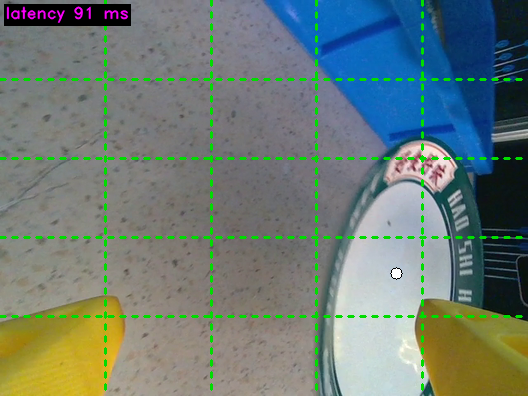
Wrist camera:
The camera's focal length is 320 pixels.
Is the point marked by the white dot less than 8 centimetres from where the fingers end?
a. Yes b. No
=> b
